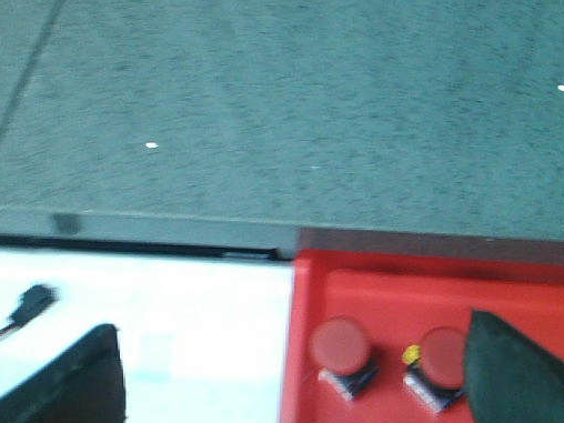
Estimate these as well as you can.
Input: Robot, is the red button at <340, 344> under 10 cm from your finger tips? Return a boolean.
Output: False
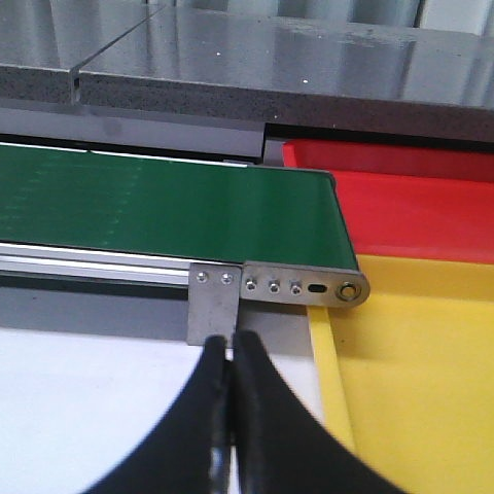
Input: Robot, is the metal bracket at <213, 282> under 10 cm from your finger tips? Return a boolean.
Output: False
